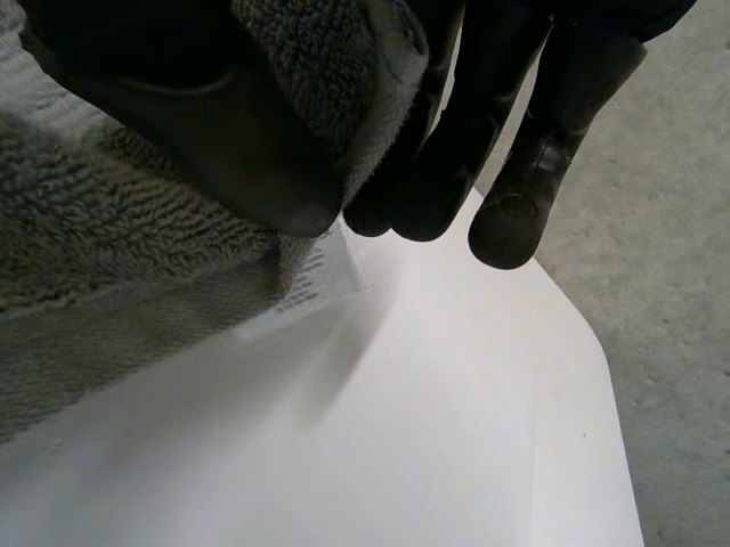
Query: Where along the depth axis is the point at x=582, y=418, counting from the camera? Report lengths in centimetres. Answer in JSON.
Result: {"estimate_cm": 34.8}
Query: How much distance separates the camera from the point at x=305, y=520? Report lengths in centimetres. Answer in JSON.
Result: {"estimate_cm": 14.0}
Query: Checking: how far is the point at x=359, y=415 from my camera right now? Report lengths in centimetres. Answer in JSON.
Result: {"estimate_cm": 18.0}
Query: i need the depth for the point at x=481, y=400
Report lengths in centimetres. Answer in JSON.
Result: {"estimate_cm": 25.3}
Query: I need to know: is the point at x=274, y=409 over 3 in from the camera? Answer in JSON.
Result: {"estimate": true}
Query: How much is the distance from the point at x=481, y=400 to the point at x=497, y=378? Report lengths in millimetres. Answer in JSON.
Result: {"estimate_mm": 34}
